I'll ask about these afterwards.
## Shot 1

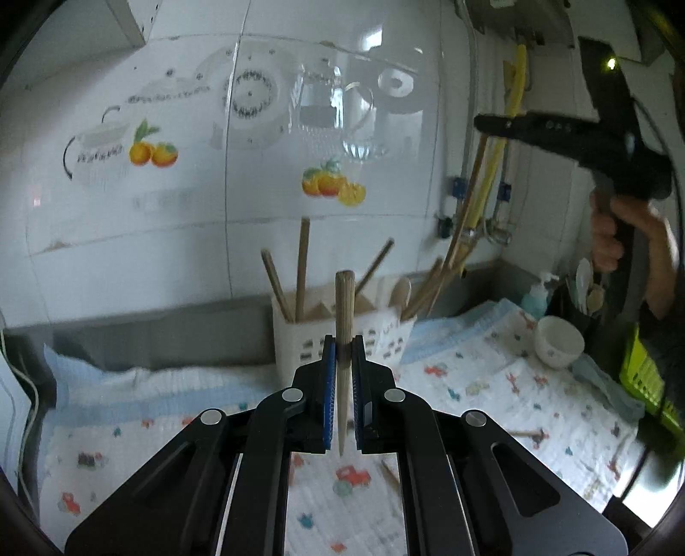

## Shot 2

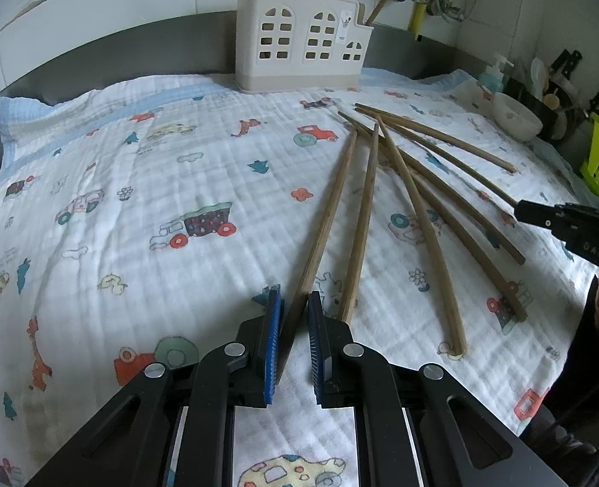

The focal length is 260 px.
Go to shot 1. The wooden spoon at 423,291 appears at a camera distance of 0.28 metres.
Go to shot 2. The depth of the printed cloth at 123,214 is 0.15 metres.
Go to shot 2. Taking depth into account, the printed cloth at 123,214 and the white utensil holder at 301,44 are 0.28 metres apart.
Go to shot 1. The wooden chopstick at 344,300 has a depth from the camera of 0.12 metres.
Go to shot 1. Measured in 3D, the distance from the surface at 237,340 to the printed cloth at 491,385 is 0.41 metres.
